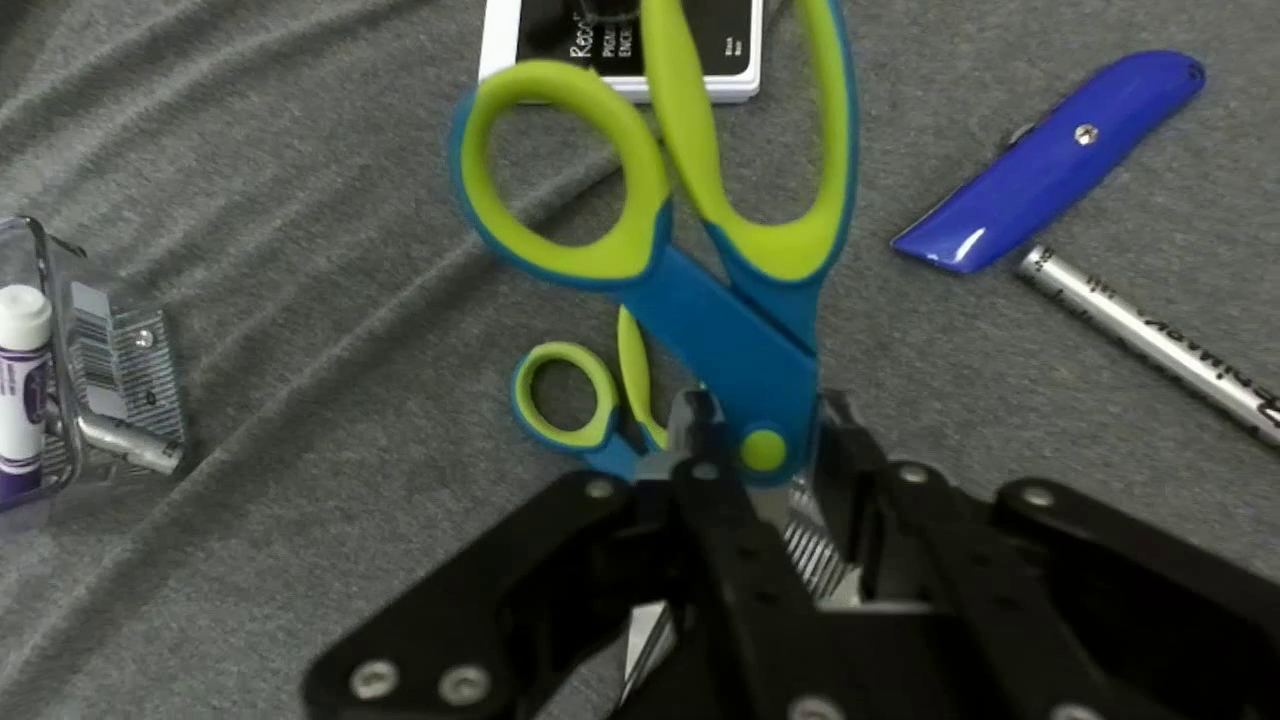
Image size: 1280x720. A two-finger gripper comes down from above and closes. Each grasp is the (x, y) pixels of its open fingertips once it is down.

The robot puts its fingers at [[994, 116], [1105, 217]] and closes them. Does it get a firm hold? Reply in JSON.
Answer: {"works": true}

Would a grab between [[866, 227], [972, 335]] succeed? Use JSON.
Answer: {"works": false, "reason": "slips"}

